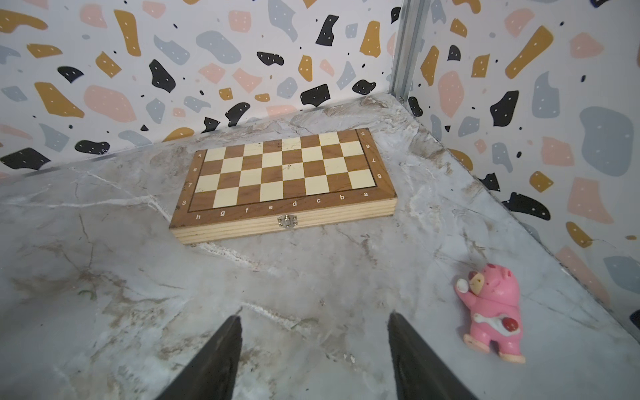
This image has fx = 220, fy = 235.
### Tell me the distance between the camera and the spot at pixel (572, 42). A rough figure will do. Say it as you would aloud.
Eight inches

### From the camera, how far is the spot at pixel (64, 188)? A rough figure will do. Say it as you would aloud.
Thirteen inches

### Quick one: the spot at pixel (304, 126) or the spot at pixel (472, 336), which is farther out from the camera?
The spot at pixel (304, 126)

